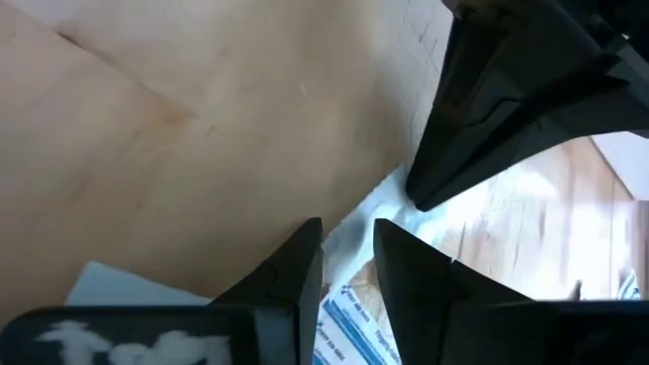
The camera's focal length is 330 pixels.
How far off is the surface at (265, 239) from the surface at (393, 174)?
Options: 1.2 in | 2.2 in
2.2 in
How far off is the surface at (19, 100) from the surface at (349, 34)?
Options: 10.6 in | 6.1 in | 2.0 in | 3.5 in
3.5 in
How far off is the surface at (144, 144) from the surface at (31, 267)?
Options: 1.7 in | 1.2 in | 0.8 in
1.2 in
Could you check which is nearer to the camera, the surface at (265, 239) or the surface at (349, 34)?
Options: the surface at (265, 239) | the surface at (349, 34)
the surface at (265, 239)
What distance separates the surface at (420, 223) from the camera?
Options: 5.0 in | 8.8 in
5.0 in
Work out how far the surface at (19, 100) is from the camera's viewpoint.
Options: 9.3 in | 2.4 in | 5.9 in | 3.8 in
2.4 in
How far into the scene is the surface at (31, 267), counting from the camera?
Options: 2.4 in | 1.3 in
2.4 in
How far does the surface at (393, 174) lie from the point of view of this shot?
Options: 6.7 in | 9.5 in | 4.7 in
4.7 in
